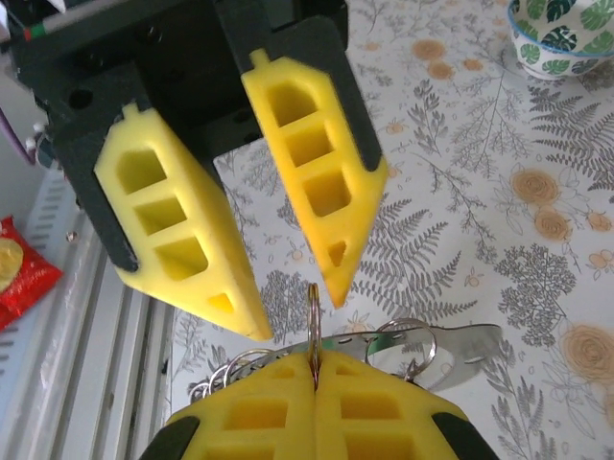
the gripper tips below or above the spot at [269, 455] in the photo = above
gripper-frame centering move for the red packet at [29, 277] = 231 millimetres to the left / 93 millimetres down
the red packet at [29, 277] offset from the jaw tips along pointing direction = 192 millimetres
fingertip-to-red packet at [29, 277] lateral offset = 231 millimetres to the left
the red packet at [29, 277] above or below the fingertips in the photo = above
